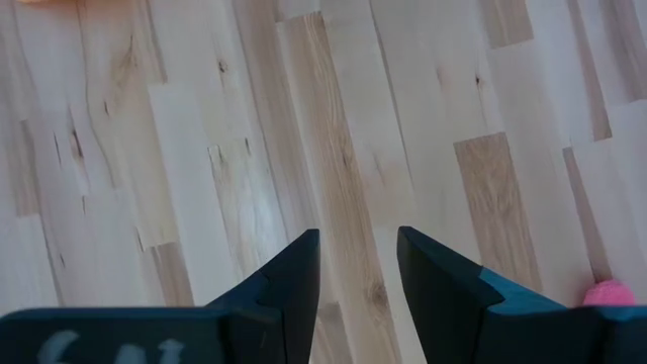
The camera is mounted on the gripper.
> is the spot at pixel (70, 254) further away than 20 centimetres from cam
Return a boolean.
true
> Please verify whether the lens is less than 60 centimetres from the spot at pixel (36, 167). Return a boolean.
true
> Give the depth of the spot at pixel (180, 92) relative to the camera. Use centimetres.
About 30.6 centimetres from the camera.
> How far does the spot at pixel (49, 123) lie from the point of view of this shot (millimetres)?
About 312 millimetres from the camera.
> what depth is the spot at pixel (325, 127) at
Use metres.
Depth: 0.297 metres.
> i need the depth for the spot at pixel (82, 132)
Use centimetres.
Close to 31.0 centimetres.
